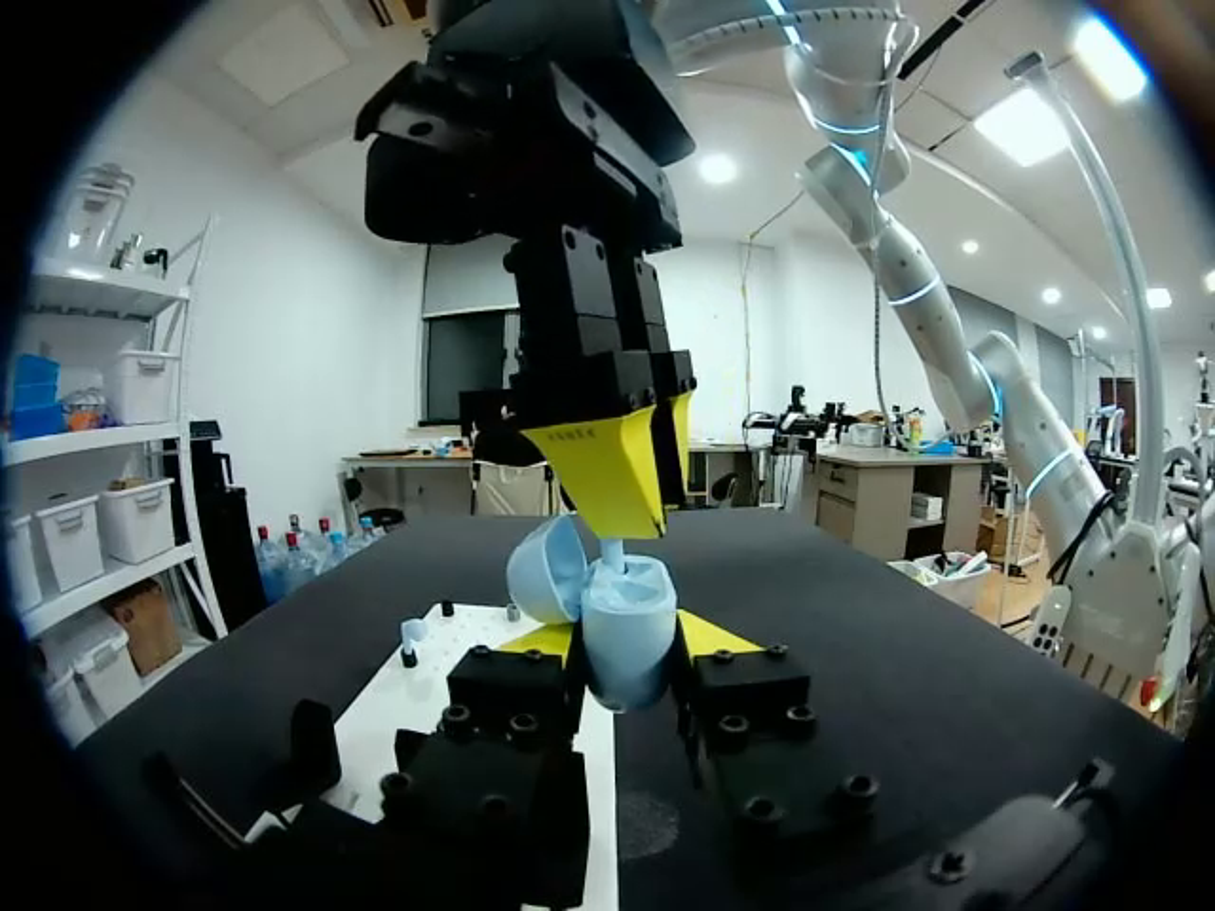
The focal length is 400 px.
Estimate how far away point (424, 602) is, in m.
0.328
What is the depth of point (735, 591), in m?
0.369
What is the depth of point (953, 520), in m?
1.542
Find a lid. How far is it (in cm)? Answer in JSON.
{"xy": [545, 566], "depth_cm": 9.8}
